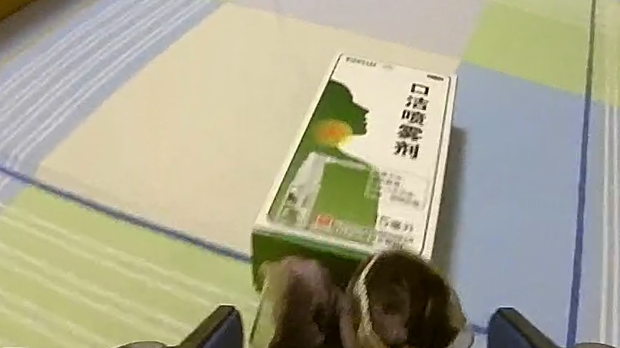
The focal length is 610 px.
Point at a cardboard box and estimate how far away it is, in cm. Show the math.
Location: (358, 185)
Endpoints: (283, 168), (441, 192)
Apparent size = √((441 − 283)² + (192 − 168)²) = 160 px
Real size ≈ 5.4 cm
Depth = focal length × real size / apparent size = 610 × 5.4 / 160 = 20.6 cm
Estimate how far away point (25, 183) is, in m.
0.223
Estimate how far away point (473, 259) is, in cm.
22.8
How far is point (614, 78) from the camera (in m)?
0.350
